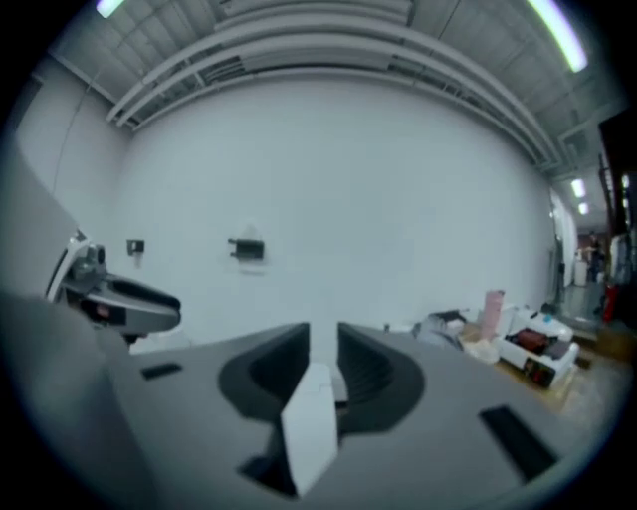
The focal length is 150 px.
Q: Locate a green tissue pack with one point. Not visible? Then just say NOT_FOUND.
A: NOT_FOUND
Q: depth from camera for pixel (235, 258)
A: 79.4 centimetres
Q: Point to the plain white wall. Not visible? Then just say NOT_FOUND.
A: (328, 189)
